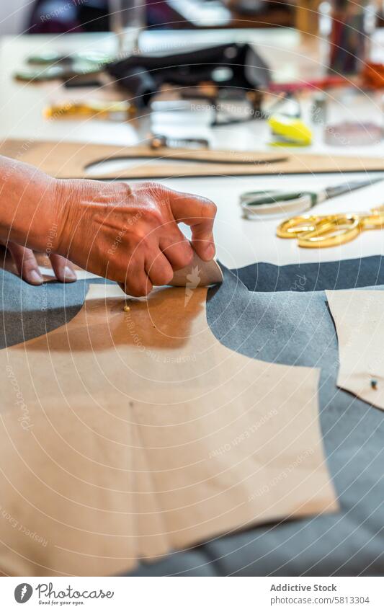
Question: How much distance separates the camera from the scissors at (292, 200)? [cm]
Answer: Approx. 128.3 centimeters

